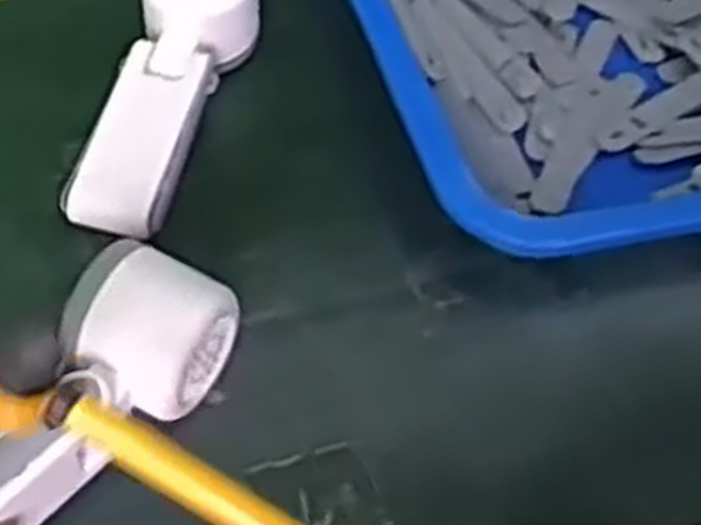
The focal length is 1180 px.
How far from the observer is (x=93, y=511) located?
0.44 metres

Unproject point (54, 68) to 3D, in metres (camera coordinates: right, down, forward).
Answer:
(-0.155, -0.102, 0.604)

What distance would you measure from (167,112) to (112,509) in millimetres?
197

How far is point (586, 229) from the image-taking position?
21.11 inches

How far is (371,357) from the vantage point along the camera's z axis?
0.51m

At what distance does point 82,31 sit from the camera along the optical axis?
0.62 m

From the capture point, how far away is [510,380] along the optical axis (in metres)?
0.52

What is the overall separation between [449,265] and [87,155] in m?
0.17

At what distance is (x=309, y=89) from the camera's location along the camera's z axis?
616 mm

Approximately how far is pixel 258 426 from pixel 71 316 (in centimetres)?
9.0

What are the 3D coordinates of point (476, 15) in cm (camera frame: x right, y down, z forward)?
(6.3, -12.7, 62.4)

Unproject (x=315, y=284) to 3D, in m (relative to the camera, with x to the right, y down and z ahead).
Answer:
(-0.017, 0.010, 0.533)

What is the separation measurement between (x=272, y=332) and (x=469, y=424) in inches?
3.43

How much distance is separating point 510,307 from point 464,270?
0.081 feet

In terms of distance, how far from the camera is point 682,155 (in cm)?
58.4

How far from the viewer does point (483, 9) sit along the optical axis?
627 millimetres

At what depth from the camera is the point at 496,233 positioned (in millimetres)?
525

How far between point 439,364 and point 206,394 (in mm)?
99
